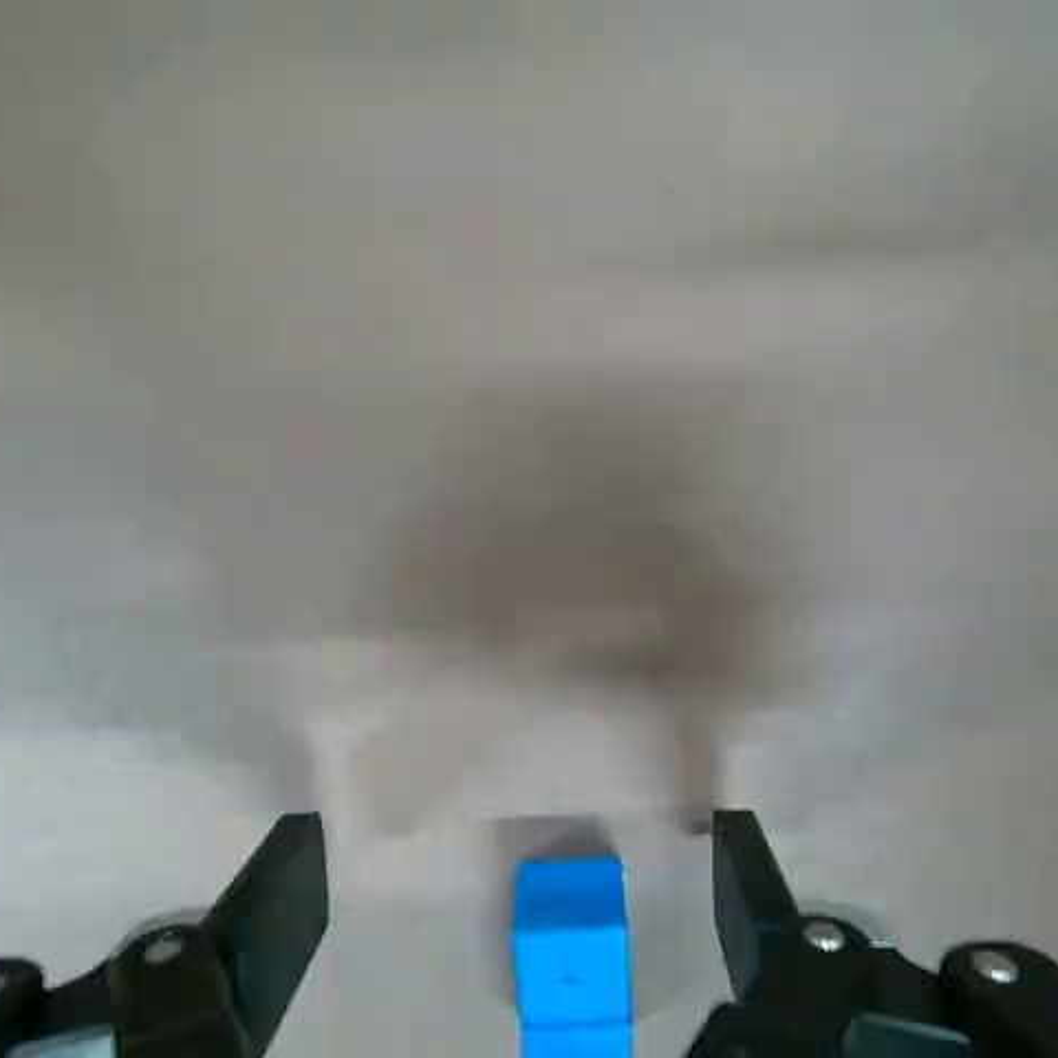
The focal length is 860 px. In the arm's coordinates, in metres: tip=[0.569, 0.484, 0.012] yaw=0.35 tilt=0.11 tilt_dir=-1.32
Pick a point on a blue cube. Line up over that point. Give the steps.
Blue cube: at (574, 948)
Going straight down, the gripper lands at: (526, 817)
Error right in the picture: about 0.009 m
Error up in the picture: about -0.012 m
Picture right, in the arm's axes = (cos(yaw), sin(yaw)) = (cos(0.35), sin(0.35)) = (0.939, 0.343)
Picture up, in the arm's axes = (-sin(yaw), cos(yaw)) = (-0.343, 0.939)
Move = error right * picture right + error up * picture up = 0.009 * (0.939, 0.343) + (-0.012) * (-0.343, 0.939) = (0.013, -0.008) m
New position = tip + move = (0.569, 0.484) + (0.013, -0.008) = (0.582, 0.476) m
Length of the move = sqrt(0.013^2 + (-0.008)^2) = 0.015 m
Lined up already (within 0.02 m)? 0.015 < 0.02, so yes
